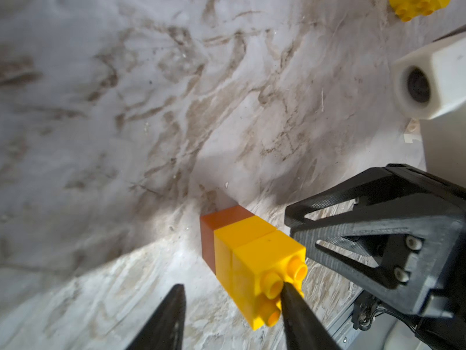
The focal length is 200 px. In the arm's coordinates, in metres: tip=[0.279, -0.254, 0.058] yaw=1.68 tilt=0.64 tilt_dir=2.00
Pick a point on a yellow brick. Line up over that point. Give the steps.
Yellow brick: pixel (269, 260)
Spot straight below the gripper: (234, 293)
Offset right in the image: about 0.014 m
Offset up in the image: about 0.017 m
Image right, in the arm's axes = (cos(yaw), sin(yaw)) = (cos(1.68), sin(1.68)) = (-0.109, 0.994)
Image up, in the arm's axes = (-sin(yaw), cos(yaw)) = (-0.994, -0.109)
Move = offset right * image right + offset up * image up = 0.014 * (-0.109, 0.994) + 0.017 * (-0.994, -0.109) = (-0.018, 0.012) m
Goal = tip + move = (0.279, -0.254) + (-0.018, 0.012) = (0.261, -0.242) m
Length of the move = sqrt((-0.018)^2 + 0.012^2) = 0.022 m
Already lined up (within 0.02 m)? 0.022 >= 0.02, so no
